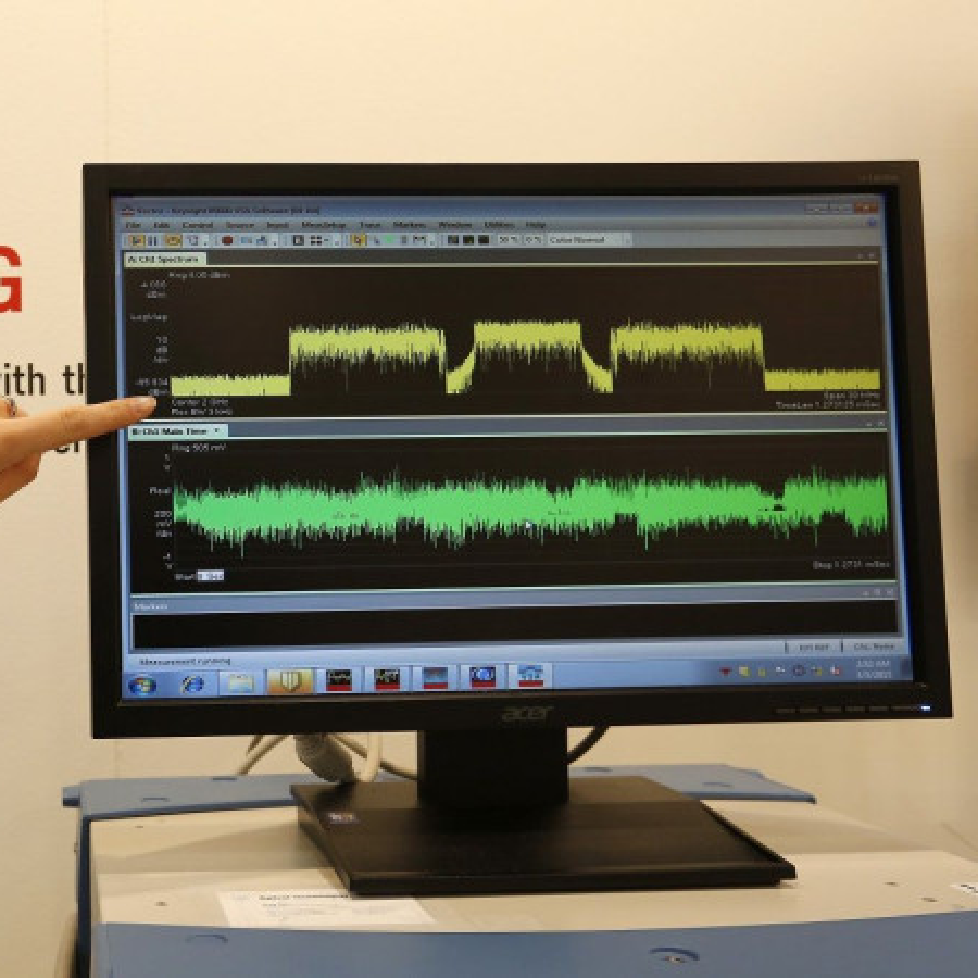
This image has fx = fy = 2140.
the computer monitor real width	443 millimetres
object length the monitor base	253 millimetres
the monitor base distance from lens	1100 millimetres
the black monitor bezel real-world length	441 millimetres
